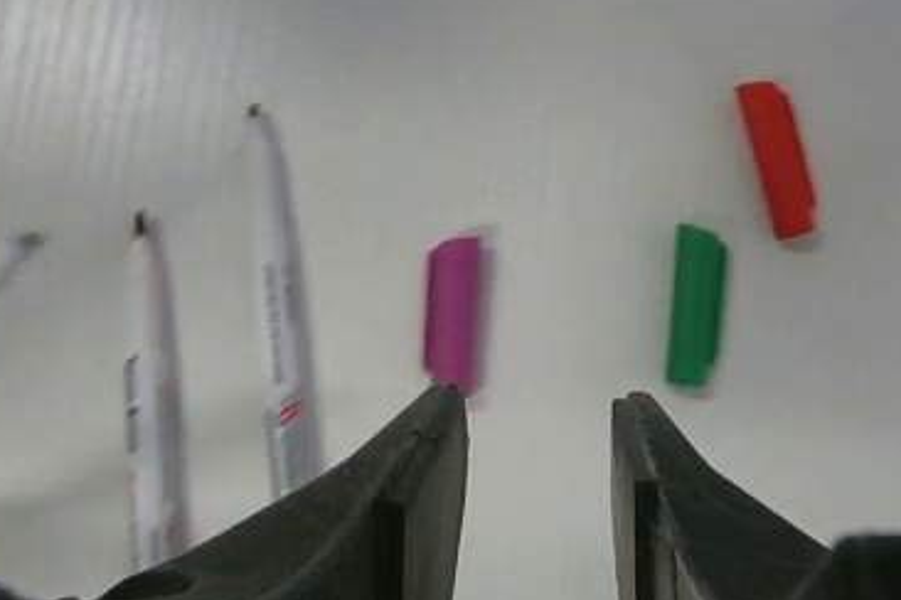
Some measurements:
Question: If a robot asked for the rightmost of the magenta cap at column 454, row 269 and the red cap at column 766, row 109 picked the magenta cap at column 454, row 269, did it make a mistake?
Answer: yes

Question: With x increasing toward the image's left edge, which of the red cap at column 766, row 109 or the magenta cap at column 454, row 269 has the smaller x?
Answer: the red cap

